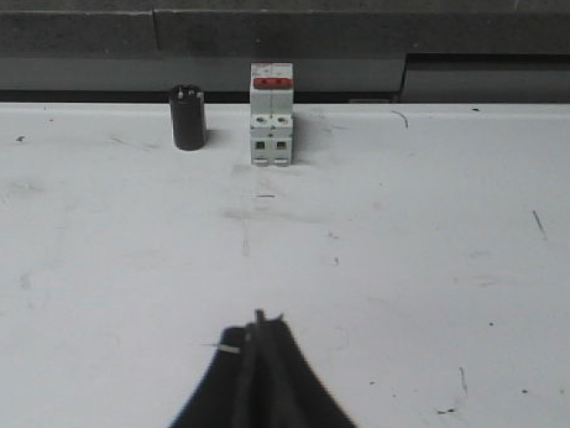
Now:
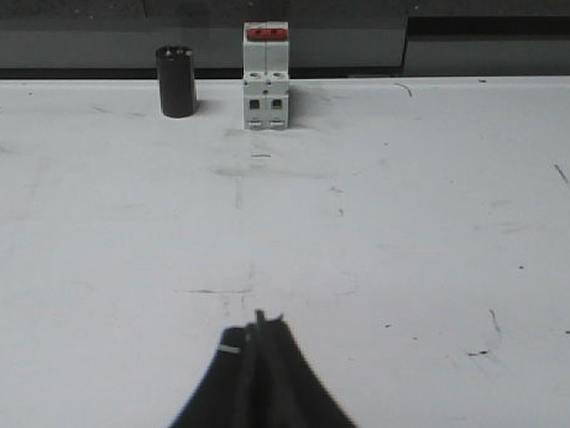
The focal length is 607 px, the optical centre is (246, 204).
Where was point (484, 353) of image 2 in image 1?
[451, 411]
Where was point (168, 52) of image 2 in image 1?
[181, 93]
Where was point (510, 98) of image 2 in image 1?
[500, 130]
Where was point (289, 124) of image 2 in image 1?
[292, 160]
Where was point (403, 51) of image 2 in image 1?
[402, 78]
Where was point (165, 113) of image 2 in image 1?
[177, 145]
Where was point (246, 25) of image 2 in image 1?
[253, 69]
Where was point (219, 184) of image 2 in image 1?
[228, 228]
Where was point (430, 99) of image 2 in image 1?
[425, 130]
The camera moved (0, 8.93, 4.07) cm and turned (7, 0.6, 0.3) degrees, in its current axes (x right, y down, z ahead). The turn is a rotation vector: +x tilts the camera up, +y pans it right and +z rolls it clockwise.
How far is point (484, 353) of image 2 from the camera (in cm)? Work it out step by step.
Same point in image 1: (451, 411)
Lens distortion: small
Corrected for the turn = (451, 411) rotated by (-7, -0.6, -0.3) degrees = (456, 496)
Shift in y = 496 − 353 = 143 px
Pixels from centre = 496 − 204 = 292 px
Depth = (focal length × move down − pixels from centre × move ahead) ÷ shift = (607 × 8.93 − 292 × 4.07) ÷ 143 = (5420.51 − 1188.44) ÷ 143 = 4232.07 ÷ 143 = 29.6 cm
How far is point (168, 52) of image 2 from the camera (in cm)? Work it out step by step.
Same point in image 1: (181, 93)
Lens distortion: small
Corrected for the turn = (181, 93) rotated by (-7, -0.6, -0.3) degrees = (175, 169)
Shift in y = 169 − 52 = 117 px
Pixels from centre = 169 − 204 = -35 px
Depth = (focal length × move down − pixels from centre × move ahead) ÷ shift = (607 × 8.93 − (-35) × 4.07) ÷ 117 = (5420.51 − (-142.45)) ÷ 117 = 5562.96 ÷ 117 = 47.5 cm
